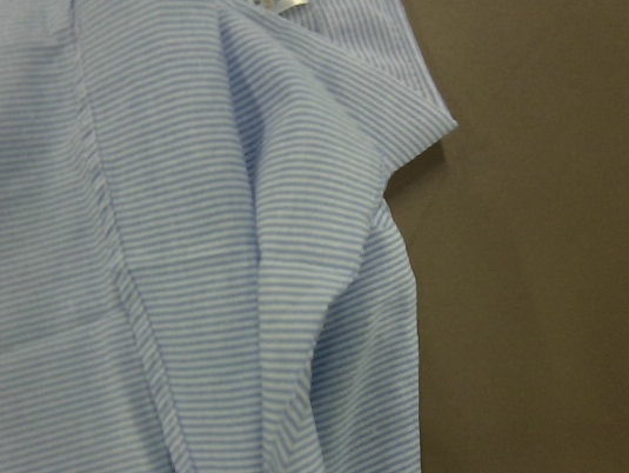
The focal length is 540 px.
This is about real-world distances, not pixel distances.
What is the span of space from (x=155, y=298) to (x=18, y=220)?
0.063 meters

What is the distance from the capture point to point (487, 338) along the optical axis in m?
0.202

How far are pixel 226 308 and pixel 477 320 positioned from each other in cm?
9.4

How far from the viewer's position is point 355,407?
0.188 metres

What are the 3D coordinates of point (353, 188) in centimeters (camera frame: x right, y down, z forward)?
(1.2, -1.5, 17.1)

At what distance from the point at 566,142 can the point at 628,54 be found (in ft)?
0.161

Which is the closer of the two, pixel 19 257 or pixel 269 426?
pixel 269 426

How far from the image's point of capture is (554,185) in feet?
0.705

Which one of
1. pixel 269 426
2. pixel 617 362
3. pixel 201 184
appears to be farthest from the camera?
pixel 617 362

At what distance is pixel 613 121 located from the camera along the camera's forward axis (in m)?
0.222

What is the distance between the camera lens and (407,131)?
7.85 inches

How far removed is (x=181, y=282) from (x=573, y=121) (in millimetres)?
165

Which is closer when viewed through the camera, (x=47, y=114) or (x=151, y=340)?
(x=151, y=340)

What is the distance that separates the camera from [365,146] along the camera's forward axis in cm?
18.0

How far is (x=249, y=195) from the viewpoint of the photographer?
182 millimetres

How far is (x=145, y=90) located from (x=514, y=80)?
0.475 feet

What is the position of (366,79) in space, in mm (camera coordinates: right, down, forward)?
(19, -58, 202)

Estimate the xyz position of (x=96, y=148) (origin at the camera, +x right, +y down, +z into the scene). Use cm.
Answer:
(-7.8, -3.1, 19.3)

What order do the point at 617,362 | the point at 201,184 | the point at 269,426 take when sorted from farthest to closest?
the point at 617,362
the point at 201,184
the point at 269,426

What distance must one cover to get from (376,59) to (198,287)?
114mm

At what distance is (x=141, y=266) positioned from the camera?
18.3 cm

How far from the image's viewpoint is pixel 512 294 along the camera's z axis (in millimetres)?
205

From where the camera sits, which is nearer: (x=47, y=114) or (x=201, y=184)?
(x=201, y=184)
